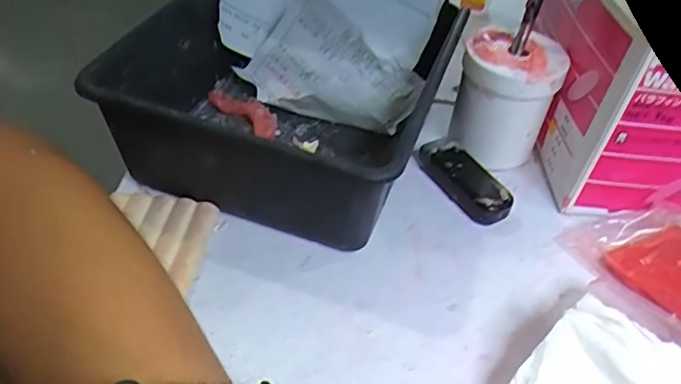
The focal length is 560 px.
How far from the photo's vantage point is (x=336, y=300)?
0.856 feet

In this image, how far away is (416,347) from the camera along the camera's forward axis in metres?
0.246

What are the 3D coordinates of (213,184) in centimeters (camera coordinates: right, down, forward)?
(-6.4, -0.4, 28.3)

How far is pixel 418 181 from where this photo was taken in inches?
12.48

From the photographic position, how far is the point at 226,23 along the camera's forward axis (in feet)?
1.181

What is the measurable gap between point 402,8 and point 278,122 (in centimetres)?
10.8

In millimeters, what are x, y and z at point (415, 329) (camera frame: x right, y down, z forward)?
(34, 62, 253)

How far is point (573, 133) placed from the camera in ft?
0.990

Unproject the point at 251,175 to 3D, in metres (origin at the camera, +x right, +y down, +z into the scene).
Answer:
(-0.042, -0.008, 0.268)

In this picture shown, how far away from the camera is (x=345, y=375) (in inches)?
9.20

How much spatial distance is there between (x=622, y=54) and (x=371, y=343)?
0.177 m

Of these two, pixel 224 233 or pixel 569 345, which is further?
pixel 224 233

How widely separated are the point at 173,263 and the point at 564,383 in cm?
17.2

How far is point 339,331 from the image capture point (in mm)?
246

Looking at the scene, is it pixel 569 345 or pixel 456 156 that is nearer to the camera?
pixel 569 345

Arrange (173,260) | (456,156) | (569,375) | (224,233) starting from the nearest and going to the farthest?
(569,375) < (173,260) < (224,233) < (456,156)

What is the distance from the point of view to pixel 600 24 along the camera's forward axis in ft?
0.910

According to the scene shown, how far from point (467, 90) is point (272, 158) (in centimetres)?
12.8

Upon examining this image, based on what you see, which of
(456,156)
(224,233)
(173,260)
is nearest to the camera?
(173,260)

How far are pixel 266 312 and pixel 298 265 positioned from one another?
0.031 metres

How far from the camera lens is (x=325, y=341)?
24.2cm

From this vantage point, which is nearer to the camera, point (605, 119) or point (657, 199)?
point (605, 119)

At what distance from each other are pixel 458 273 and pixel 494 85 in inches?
3.96
